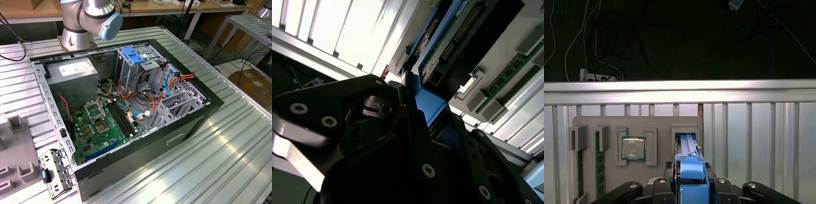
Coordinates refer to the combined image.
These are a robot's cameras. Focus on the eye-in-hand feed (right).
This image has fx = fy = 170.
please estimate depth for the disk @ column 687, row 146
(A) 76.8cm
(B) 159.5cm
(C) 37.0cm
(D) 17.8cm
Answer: D
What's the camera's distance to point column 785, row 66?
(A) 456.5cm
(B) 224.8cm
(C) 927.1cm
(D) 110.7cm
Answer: D
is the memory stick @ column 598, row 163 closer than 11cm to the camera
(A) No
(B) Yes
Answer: A
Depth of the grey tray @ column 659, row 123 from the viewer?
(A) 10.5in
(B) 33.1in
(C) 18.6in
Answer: A
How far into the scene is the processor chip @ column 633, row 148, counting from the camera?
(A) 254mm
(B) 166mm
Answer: A
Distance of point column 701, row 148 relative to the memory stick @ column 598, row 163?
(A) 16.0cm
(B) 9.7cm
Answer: A
